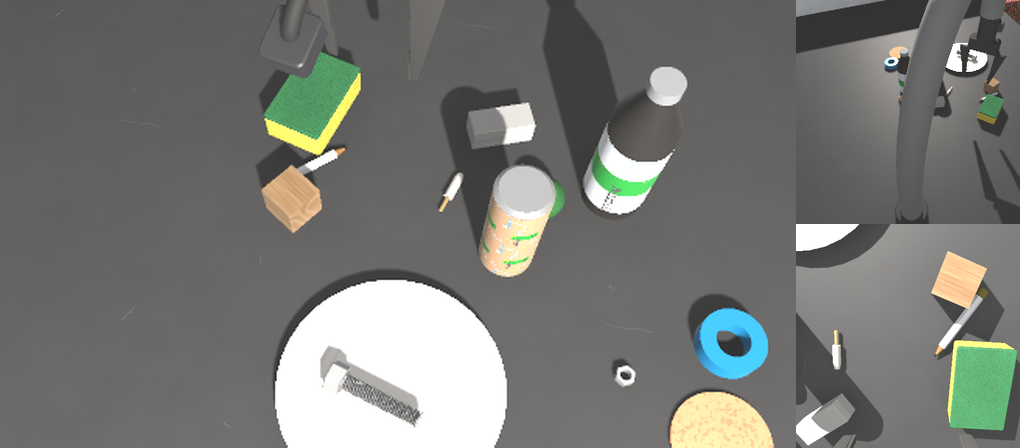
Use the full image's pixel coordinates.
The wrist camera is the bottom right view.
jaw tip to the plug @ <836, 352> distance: 15 cm
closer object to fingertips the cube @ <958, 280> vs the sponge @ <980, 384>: The sponge
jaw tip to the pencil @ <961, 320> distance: 14 cm
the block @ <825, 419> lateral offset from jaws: Left by 11 cm
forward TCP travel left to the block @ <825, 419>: 10 cm
